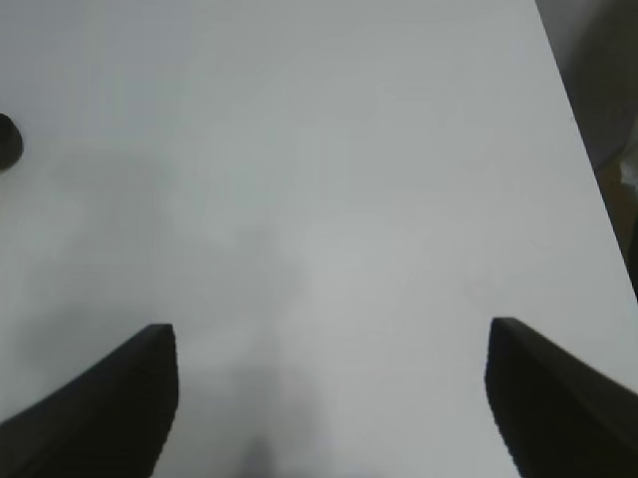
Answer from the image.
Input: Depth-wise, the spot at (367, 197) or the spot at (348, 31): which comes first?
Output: spot at (367, 197)
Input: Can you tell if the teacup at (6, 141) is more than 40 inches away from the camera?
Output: no
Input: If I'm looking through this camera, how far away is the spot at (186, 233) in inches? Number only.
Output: 15.5
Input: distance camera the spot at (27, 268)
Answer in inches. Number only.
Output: 14.9
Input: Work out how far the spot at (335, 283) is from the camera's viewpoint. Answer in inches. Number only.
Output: 14.9
